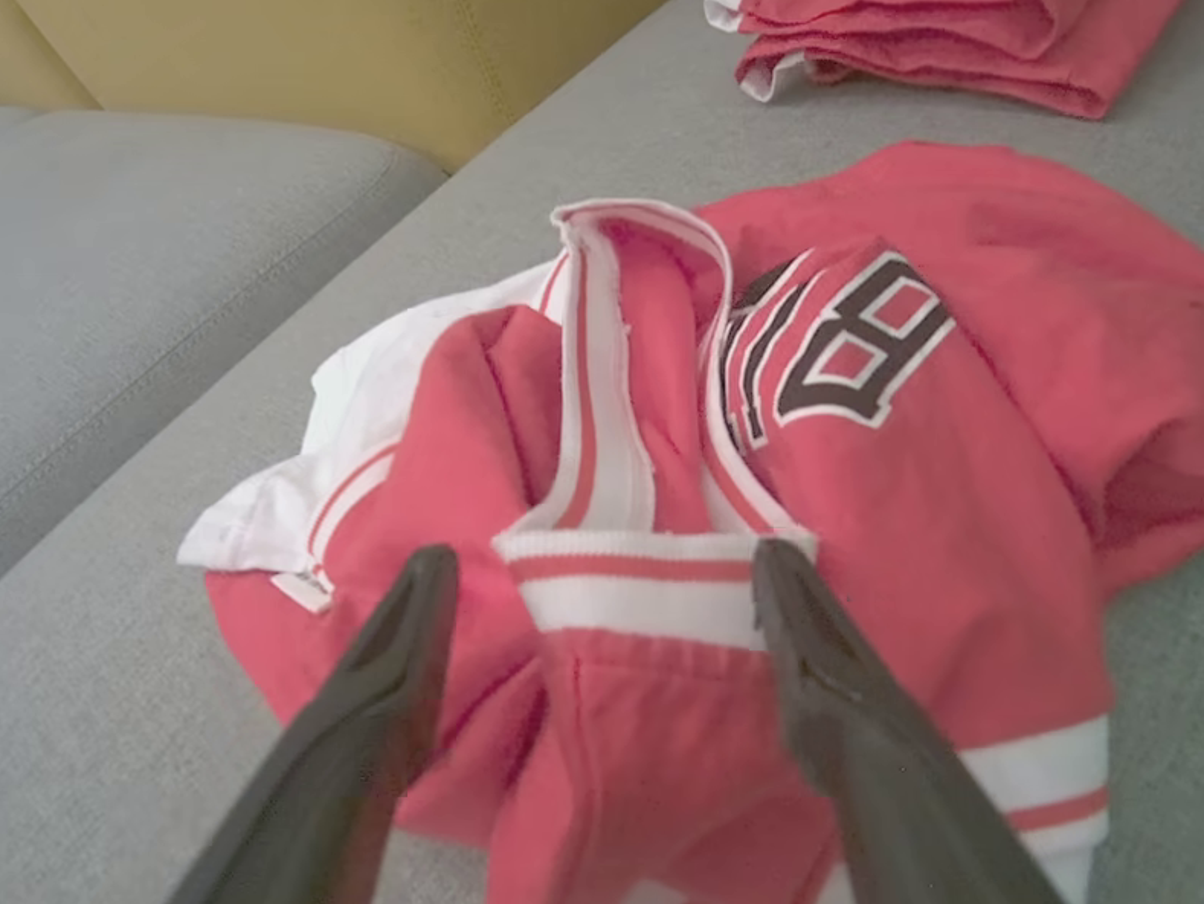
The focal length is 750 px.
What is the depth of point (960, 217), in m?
0.20
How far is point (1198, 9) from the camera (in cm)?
28.8
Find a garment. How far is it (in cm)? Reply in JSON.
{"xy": [1012, 6], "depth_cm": 25.5}
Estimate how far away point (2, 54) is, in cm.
137.8
